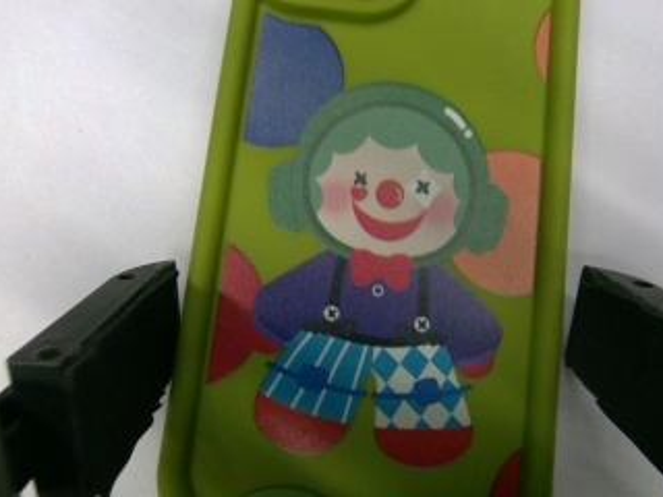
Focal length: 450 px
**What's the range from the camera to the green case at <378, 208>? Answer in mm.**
Roughly 92 millimetres from the viewpoint.

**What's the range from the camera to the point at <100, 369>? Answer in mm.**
Roughly 61 millimetres from the viewpoint.

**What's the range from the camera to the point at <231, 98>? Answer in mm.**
Roughly 96 millimetres from the viewpoint.

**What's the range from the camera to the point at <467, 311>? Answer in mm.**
Roughly 90 millimetres from the viewpoint.

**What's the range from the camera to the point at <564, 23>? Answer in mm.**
Roughly 98 millimetres from the viewpoint.

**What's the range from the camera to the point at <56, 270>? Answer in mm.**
Roughly 100 millimetres from the viewpoint.

